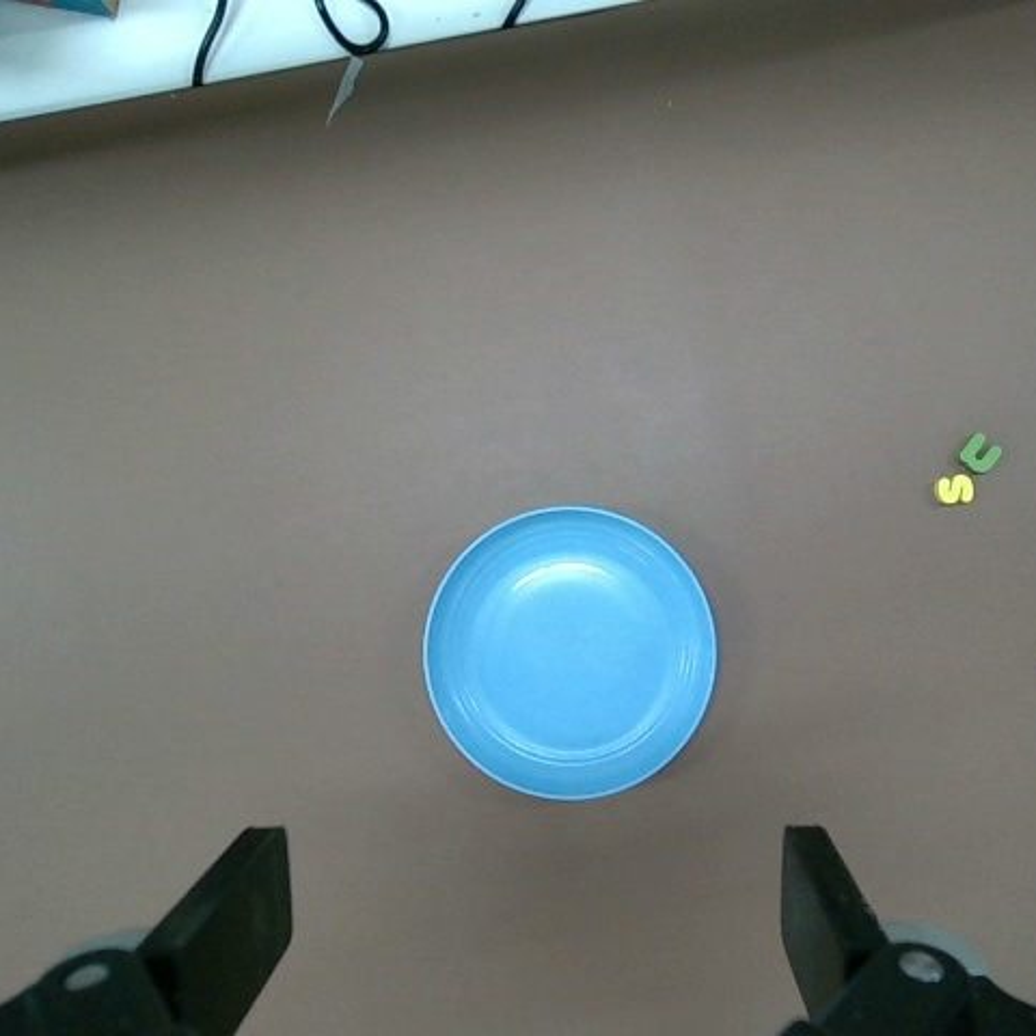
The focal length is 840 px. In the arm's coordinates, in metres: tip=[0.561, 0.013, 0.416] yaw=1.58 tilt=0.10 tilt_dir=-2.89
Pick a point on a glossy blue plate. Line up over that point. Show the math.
Glossy blue plate: pixel (573, 650)
Spot straight below the gripper: (593, 619)
Offset right in the picture ≈ -0.015 m
Offset up in the picture ≈ -0.021 m
Picture right, in the arm's axes = (cos(yaw), sin(yaw)) = (cos(1.58), sin(1.58)) = (-0.009, 1.000)
Picture up, in the arm's axes = (-sin(yaw), cos(yaw)) = (-1.000, -0.009)
Move = offset right * picture right + offset up * picture up = -0.015 * (-0.009, 1.000) + (-0.021) * (-1.000, -0.009) = (0.021, -0.015) m
Target = tip + move = (0.561, 0.013) + (0.021, -0.015) = (0.582, -0.002) m
Length of the move = sqrt(0.021^2 + (-0.015)^2) = 0.026 m
Lined up before the move (within 0.02 m)? 0.026 >= 0.02, so no
